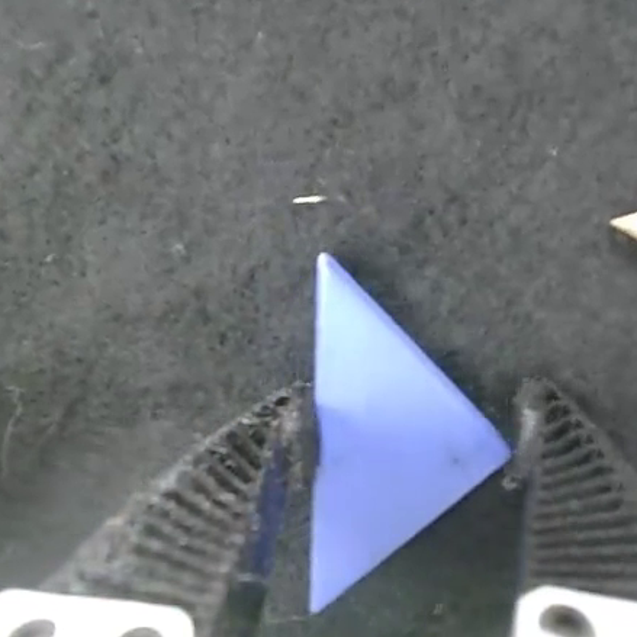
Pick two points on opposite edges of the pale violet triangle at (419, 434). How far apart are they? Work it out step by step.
Physical size ~ 3.3 cm
Endpoints: (318, 433), (501, 436)
Size in pixels = sqrt((501 - 318)**2 + (436 - 433)**2) = 183 px
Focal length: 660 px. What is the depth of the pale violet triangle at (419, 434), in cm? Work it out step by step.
Distance = focal length * physical size / size in pixels = 660 * 3.3 / 183 = 11.9 cm
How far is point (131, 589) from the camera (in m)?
0.081
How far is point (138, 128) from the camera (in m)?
0.116
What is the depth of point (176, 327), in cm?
12.4
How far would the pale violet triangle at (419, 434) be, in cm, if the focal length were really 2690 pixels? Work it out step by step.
Distance = focal length * physical size / size in pixels = 2690 * 3.3 / 183 = 48.5 cm
